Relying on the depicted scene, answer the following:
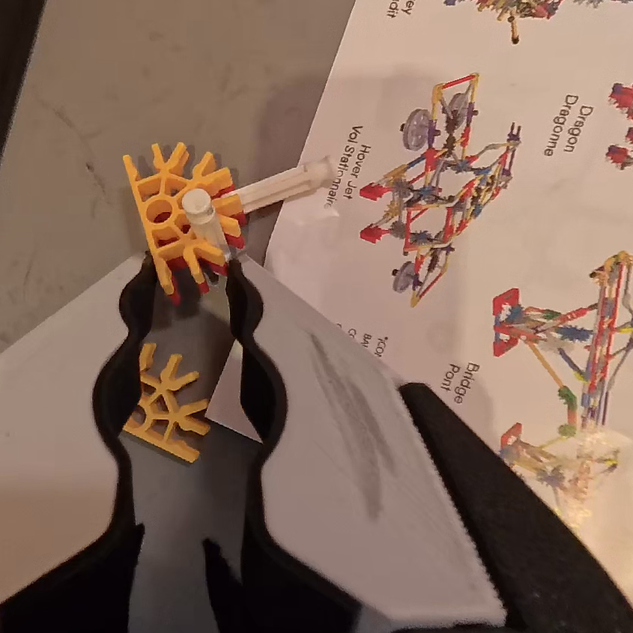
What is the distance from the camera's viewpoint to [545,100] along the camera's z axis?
149mm

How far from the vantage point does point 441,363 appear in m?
0.148

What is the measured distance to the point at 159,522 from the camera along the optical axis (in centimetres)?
15.6

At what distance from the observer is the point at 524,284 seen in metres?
0.147

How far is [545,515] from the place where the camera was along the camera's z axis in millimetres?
81

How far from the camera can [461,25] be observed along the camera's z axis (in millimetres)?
152

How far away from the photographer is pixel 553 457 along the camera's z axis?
0.469 ft

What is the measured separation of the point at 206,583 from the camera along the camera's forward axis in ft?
0.508
